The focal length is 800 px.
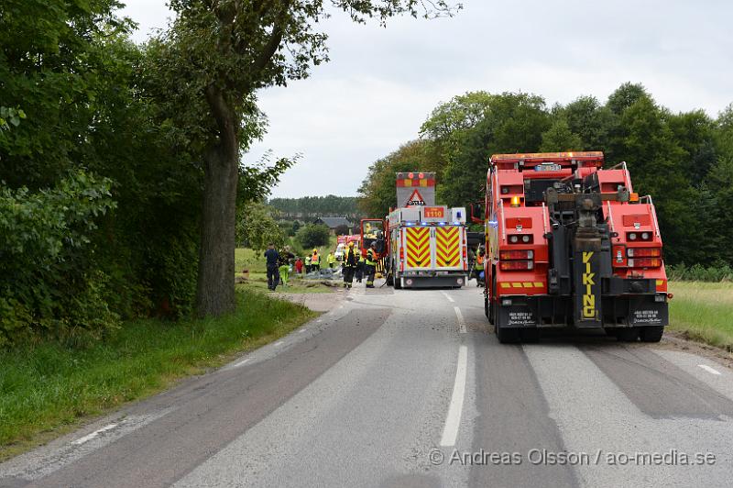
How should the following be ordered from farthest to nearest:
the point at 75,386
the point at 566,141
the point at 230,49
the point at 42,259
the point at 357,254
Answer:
the point at 566,141 > the point at 357,254 > the point at 230,49 > the point at 42,259 > the point at 75,386

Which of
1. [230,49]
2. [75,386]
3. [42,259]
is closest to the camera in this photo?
[75,386]

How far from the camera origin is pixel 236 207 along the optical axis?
19.3 m

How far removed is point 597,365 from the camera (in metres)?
10.8

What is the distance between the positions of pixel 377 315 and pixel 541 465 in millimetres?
13711

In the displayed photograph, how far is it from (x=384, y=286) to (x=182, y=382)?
2320cm

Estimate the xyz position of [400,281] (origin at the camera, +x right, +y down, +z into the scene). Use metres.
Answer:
(1.32, 1.43, 30.77)

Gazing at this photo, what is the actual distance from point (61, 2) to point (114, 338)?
5.39 meters

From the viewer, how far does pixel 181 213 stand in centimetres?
1752

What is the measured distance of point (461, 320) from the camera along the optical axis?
57.5ft

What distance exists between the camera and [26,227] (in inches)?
360

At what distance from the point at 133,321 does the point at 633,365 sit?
9.33 metres

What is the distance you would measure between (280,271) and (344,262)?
10.0 feet

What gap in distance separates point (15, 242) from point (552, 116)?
57.8 meters

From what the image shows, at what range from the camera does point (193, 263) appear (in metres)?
18.4

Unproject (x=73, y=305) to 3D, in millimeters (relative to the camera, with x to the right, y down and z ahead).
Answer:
(-4620, 962, 12609)

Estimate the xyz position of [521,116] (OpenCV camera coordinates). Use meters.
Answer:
(12.24, -10.07, 62.97)

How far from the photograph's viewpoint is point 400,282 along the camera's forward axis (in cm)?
3078

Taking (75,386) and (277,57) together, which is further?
(277,57)

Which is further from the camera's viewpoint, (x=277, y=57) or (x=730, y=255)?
(x=730, y=255)

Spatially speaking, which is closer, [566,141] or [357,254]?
[357,254]

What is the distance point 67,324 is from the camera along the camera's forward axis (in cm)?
1234

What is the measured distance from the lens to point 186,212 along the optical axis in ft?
57.6
